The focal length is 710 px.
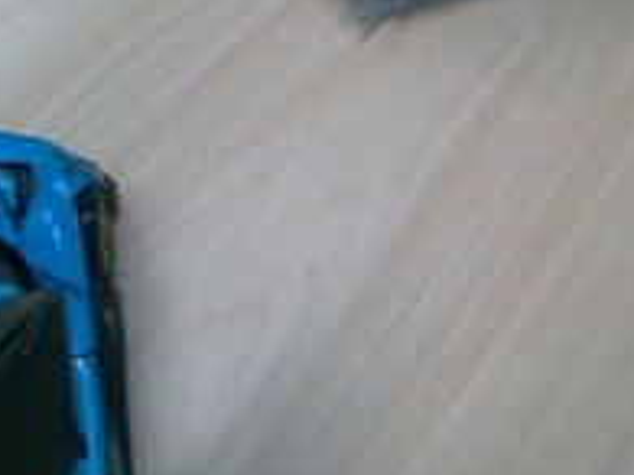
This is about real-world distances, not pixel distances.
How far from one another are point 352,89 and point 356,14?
0.091 ft

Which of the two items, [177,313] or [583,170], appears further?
[583,170]

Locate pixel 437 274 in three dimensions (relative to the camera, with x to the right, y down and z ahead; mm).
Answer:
(30, 9, 175)

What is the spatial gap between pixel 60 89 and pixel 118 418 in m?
0.096

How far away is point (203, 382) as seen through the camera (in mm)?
158

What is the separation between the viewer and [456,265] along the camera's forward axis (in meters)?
0.177

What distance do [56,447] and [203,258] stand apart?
89 millimetres

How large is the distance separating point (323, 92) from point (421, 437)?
9.6cm

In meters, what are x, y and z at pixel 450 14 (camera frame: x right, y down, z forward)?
(0.039, -0.066, 0.214)

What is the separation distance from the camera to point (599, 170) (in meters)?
0.194

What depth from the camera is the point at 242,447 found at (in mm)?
153

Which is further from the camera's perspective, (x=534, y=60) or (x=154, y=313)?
(x=534, y=60)

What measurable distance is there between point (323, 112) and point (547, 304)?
0.253 ft

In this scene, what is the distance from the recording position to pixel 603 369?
16.8cm

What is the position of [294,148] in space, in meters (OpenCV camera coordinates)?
(-0.006, -0.023, 0.188)

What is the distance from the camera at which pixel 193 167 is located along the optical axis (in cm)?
18.3

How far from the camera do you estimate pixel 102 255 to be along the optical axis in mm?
151

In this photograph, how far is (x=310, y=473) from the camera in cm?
15.1

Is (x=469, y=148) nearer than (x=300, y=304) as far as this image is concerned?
No

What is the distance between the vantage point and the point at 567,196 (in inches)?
7.45
